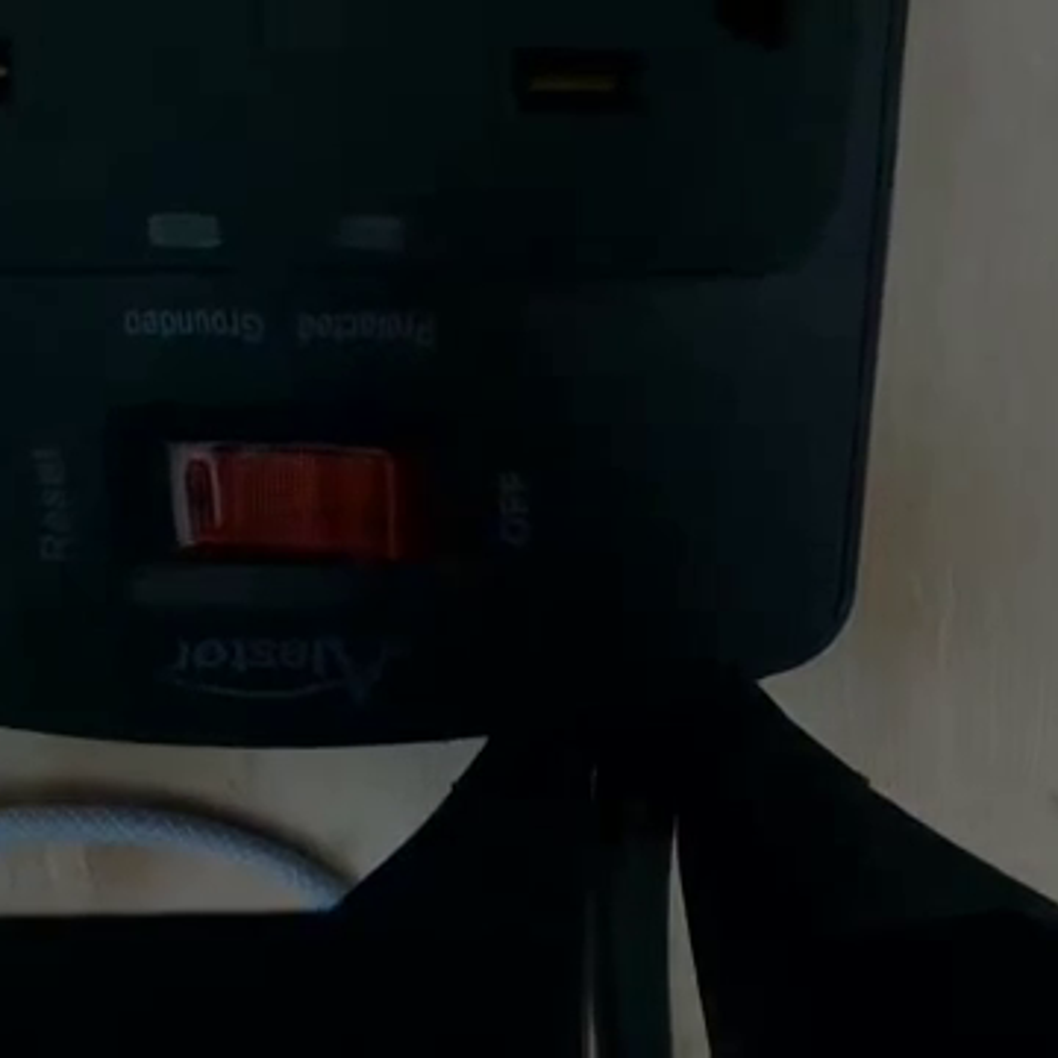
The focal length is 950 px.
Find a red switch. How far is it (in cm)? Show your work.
Location: (277, 501)
Endpoints: (174, 502), (401, 502)
Apparent size = 401 − 174 = 227 px
Actual size ≈ 1.9 cm
Depth = focal length × actual size ÷ apparent size = 950 × 1.9 ÷ 227 = 8.0 cm
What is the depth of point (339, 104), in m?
0.07
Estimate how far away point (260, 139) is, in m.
0.07
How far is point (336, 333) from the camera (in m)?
0.08
